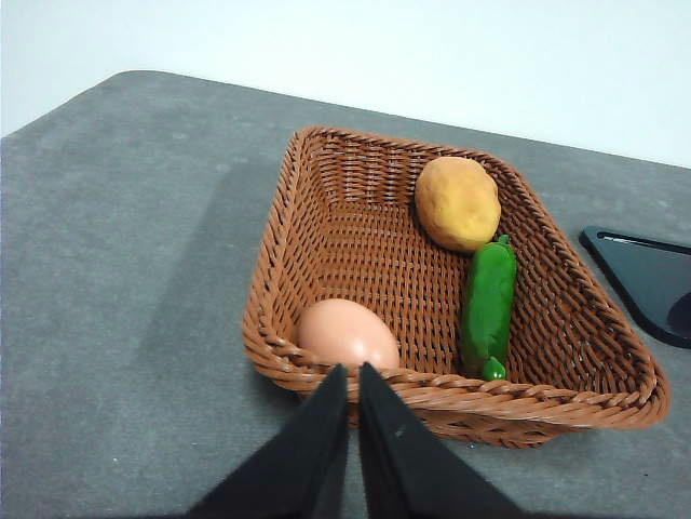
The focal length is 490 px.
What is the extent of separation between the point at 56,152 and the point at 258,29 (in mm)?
326

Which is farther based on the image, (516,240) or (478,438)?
(516,240)

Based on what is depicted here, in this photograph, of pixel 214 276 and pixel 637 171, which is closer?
pixel 214 276

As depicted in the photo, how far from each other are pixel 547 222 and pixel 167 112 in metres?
0.43

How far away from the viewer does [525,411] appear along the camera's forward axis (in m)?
0.20

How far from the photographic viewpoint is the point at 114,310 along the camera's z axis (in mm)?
289

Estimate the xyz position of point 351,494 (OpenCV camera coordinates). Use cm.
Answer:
(-0.1, 10.5, 22.1)

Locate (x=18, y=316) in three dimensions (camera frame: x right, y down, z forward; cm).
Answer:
(-18.5, 3.1, 27.2)

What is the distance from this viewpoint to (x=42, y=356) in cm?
25.3

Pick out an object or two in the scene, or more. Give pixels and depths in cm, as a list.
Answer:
- orange-yellow round fruit (459, 201): 36.7 cm
- pale egg (346, 334): 23.8 cm
- green cucumber (488, 306): 29.9 cm
- black tray (648, 276): 43.4 cm
- brown wicker basket (325, 216): 40.3 cm

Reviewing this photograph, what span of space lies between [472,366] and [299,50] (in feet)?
1.76

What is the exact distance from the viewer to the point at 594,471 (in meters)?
0.26

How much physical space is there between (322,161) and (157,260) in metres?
0.16

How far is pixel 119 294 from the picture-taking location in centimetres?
30.1

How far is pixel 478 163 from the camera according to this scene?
0.41 meters

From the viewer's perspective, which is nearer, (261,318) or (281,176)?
(261,318)

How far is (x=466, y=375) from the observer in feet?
0.90

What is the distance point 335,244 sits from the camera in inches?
14.86
